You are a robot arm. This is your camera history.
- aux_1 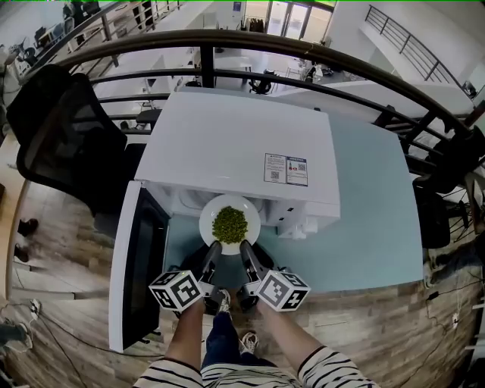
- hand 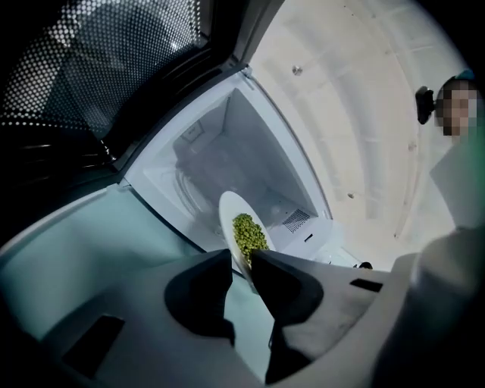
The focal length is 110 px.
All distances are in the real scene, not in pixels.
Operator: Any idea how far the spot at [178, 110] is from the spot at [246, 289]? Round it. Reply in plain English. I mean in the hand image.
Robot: Around 35 centimeters.
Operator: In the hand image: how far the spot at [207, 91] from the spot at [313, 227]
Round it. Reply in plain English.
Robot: About 31 centimeters apart.
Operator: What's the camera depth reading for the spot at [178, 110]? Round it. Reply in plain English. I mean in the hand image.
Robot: Roughly 11 centimeters from the viewpoint.
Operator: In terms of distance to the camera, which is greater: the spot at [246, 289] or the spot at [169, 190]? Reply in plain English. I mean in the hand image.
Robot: The spot at [246, 289] is the more distant one.
